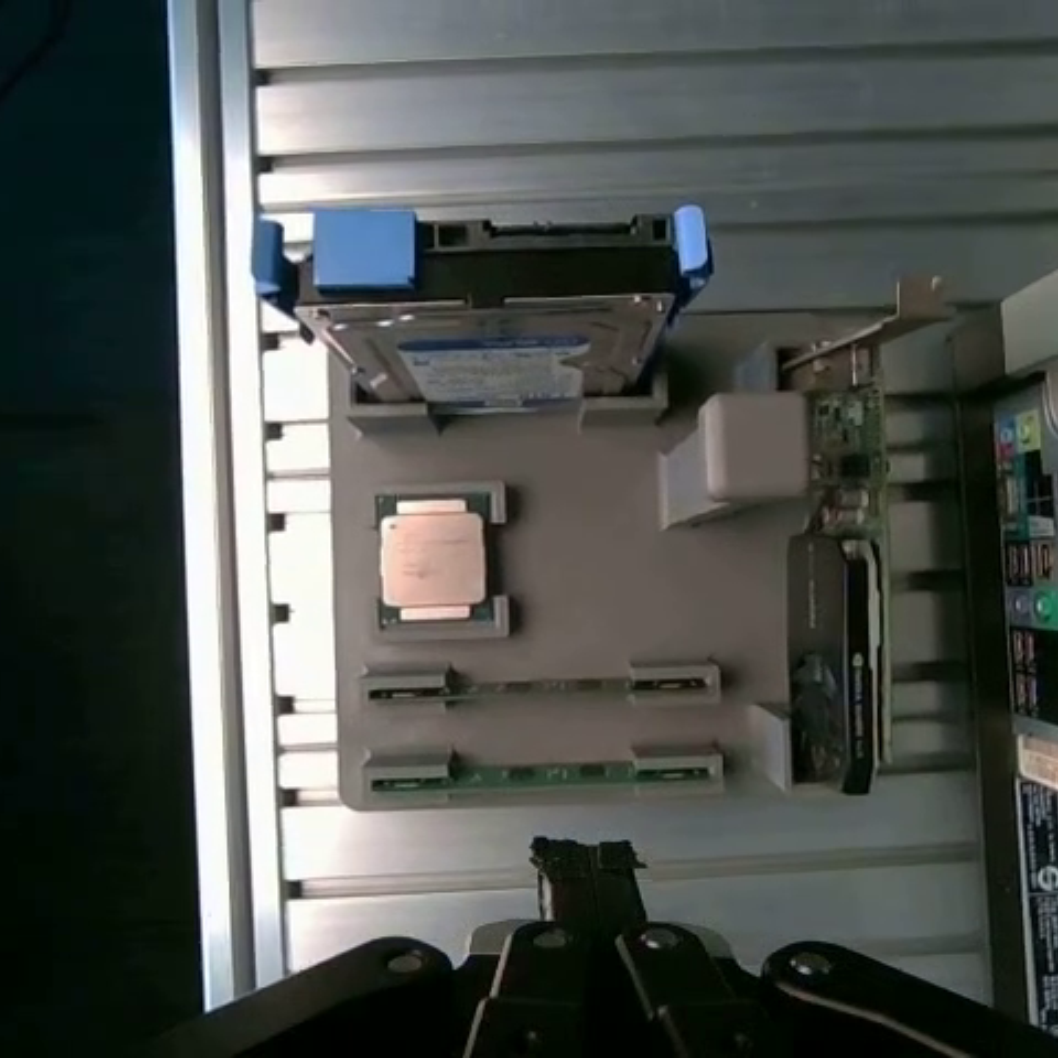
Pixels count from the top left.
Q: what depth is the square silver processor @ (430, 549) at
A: 0.36 meters
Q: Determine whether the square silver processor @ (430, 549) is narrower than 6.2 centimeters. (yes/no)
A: Yes
